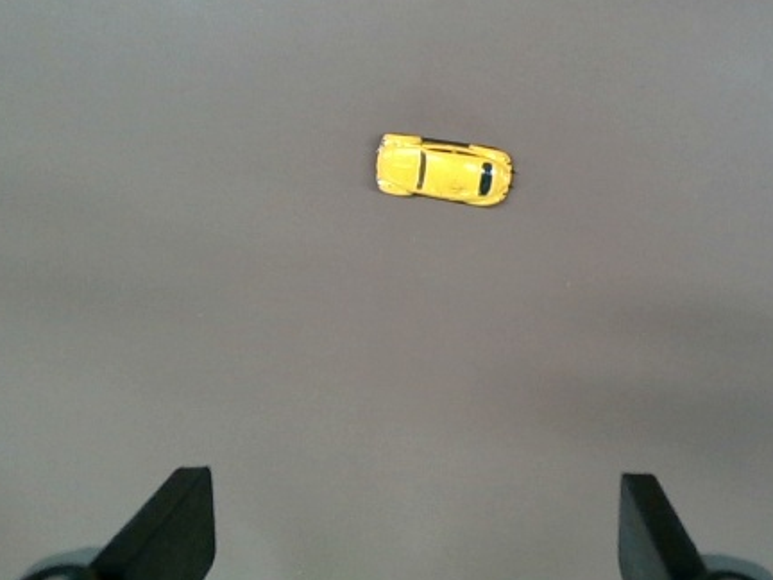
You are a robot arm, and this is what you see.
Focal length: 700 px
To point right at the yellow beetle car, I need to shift 0.3 centimetres right and 6.6 centimetres up.
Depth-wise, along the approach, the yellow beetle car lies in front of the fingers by 37.5 centimetres.
